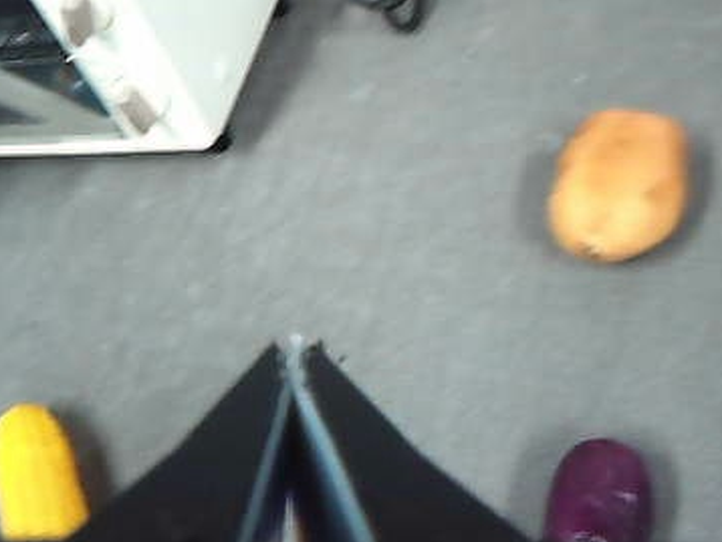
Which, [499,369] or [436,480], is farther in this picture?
[499,369]

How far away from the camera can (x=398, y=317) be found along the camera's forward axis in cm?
51.7

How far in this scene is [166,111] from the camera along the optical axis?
576 mm

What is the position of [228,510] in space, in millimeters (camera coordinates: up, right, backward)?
(-22, -12, -85)

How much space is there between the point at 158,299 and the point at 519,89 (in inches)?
10.61

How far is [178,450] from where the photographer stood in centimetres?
9.6

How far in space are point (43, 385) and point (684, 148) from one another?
0.40m

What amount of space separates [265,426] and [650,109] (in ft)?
1.63

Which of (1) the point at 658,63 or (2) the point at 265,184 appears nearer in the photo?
(1) the point at 658,63

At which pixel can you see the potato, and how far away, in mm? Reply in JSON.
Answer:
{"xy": [616, 184], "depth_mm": 458}

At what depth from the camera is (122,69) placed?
0.55m

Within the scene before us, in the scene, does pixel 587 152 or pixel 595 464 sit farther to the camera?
pixel 587 152

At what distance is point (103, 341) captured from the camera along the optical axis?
56.7cm

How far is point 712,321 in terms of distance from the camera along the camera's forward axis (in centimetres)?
46.3

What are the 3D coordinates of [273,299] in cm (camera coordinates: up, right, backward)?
(-1.7, -5.3, -54.8)

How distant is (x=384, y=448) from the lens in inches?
3.92

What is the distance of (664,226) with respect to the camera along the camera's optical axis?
0.46 metres

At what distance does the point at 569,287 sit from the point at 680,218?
0.07m
